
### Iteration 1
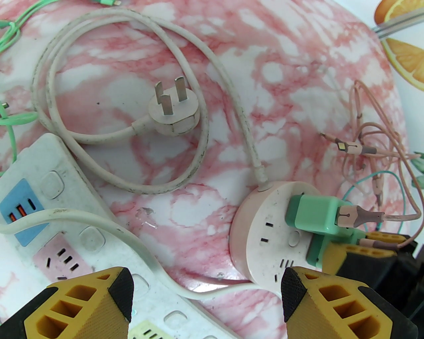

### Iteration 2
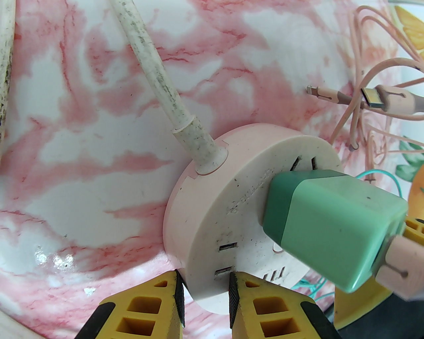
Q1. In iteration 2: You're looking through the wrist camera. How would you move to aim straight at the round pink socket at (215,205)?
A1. Right by 8 millimetres, up by 39 millimetres

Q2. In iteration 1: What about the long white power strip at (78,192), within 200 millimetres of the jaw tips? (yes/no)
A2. Yes

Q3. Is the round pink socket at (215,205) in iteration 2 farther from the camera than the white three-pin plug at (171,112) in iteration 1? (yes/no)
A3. No

